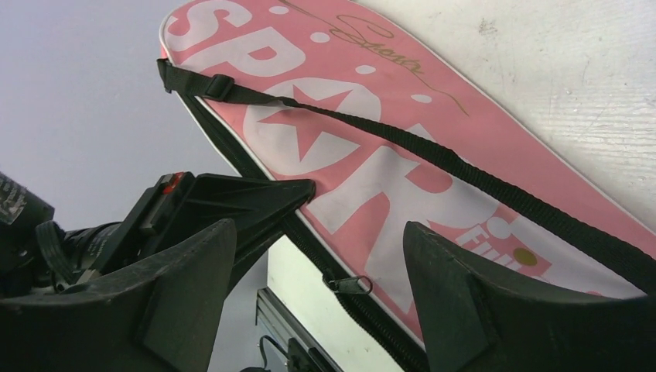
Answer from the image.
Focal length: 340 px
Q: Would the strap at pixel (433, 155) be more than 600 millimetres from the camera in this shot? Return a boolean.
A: False
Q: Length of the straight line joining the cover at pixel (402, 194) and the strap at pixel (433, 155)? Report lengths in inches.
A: 1.5 inches
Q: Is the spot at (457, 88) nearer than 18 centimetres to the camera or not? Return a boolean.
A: False
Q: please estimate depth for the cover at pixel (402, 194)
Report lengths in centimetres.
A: 21.7 centimetres
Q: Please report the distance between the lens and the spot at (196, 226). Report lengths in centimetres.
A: 21.6 centimetres
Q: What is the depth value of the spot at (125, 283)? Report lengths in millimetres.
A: 77 millimetres
